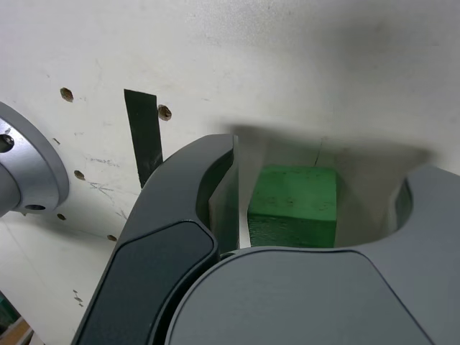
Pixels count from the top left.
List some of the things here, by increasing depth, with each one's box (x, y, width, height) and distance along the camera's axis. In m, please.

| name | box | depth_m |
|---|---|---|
| green wooden block | [248, 166, 88, 81] | 0.126 |
| black tape strip | [124, 89, 39, 99] | 0.157 |

